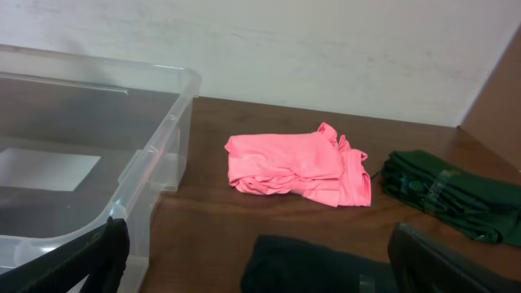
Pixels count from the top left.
Question: how much do i slide the jaws over and up or down so they're lined up on the dark cloth at 294,265
Answer in m.
Answer: 0.033 meters to the right; 0.134 meters down.

Question: Does reaching the green garment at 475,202 mean moving the hand left or right?
Answer: Right.

Question: Along the gripper's pointing direction, how far is the fingertip plane from the green garment? Answer in m.
Answer: 0.200 meters.

Question: How far in front of the tool tip does the dark cloth at 294,265 sit along the gripper's pointing direction, ignoring sideways offset? Answer in m.
Answer: 0.106 meters.

